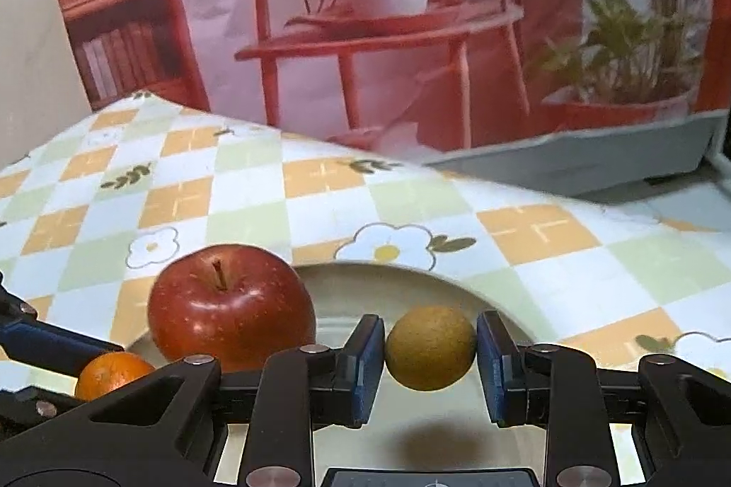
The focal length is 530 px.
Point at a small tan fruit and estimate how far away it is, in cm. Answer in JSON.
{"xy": [432, 343], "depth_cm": 13.9}
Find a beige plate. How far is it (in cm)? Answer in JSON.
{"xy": [444, 430], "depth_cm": 18.9}
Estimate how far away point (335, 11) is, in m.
0.77
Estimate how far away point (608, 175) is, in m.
1.09
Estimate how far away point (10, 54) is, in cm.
90.3
